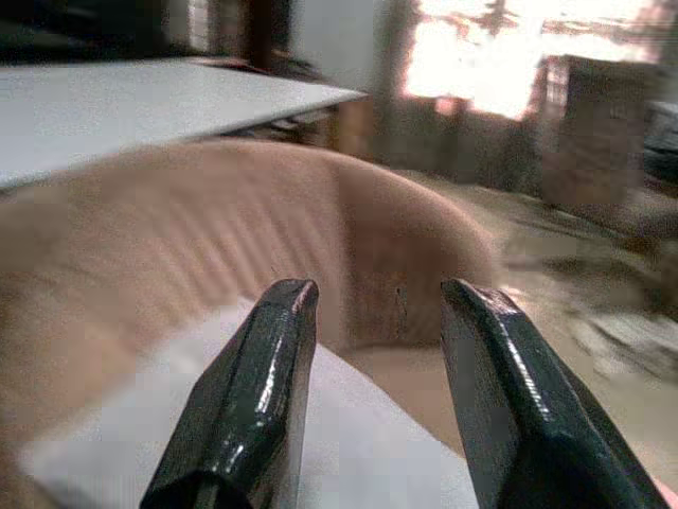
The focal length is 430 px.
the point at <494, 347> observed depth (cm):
7.1
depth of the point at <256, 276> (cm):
48.6
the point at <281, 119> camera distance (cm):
82.3
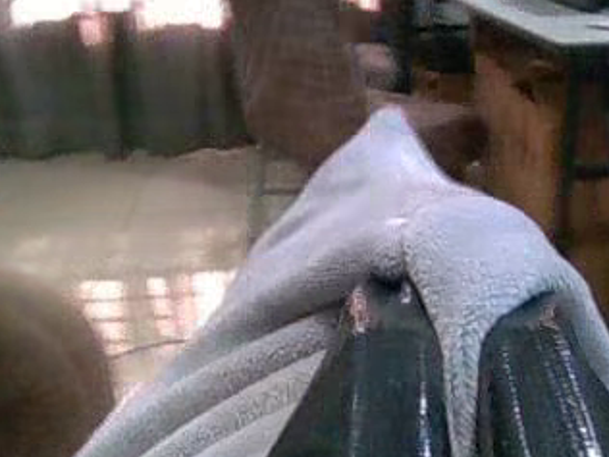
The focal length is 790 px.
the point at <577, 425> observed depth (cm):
6.4
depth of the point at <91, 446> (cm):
13.9
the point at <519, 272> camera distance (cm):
8.7
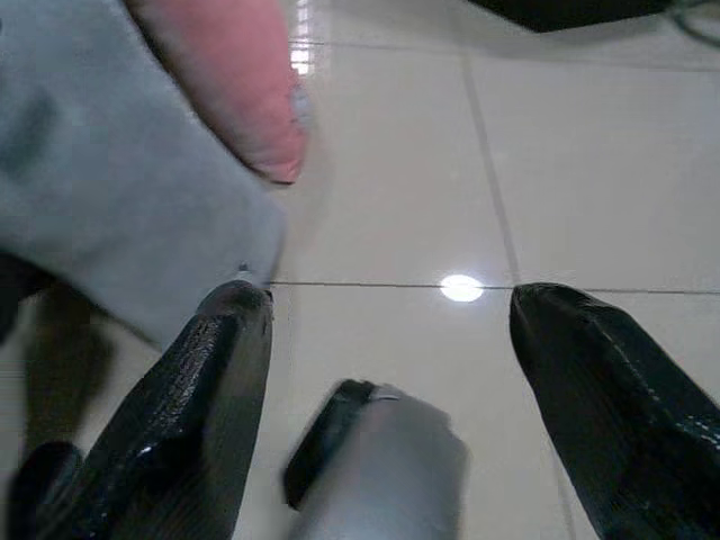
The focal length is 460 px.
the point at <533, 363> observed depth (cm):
9.4
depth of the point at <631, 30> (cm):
90.8
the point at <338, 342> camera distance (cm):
55.4
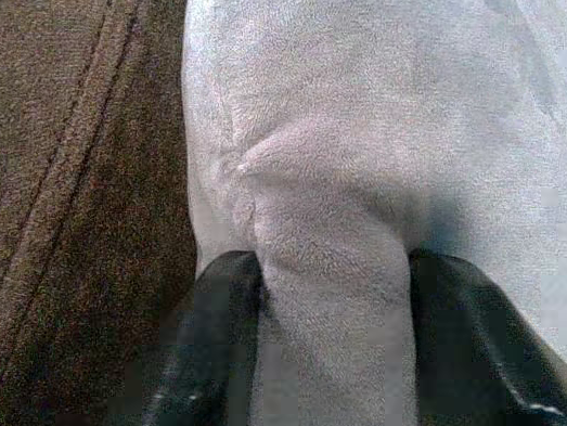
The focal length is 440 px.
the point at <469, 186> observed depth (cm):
9.4
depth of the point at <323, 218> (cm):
8.6
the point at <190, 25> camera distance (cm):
11.3
